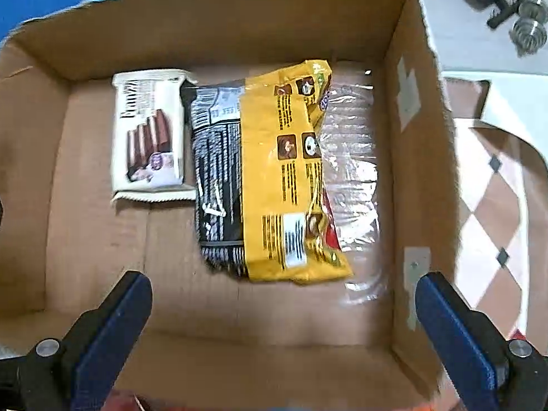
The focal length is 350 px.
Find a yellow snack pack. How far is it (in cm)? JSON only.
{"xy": [289, 232], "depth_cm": 22.3}
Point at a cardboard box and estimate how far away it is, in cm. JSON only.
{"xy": [221, 342], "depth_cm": 24.3}
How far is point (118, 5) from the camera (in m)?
0.20
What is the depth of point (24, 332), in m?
0.19
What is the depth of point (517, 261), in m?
0.24
